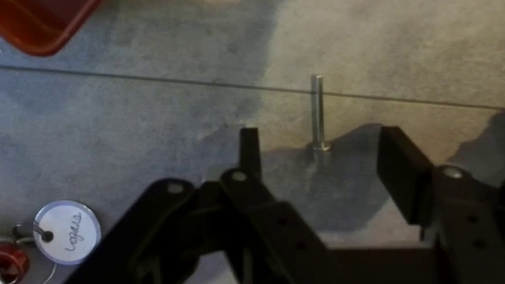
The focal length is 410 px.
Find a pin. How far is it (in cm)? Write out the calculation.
Pixel: (318, 113)
Edges: (314, 74), (322, 153)
Size in pixels = √((322 − 314)² + (153 − 74)²) = 79 px
Physical size ≈ 3.5 cm
Depth = focal length × physical size / size in pixels = 410 × 3.5 / 79 = 18.2 cm
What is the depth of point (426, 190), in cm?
12.8
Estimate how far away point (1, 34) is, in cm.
12.2
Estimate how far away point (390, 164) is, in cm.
15.5
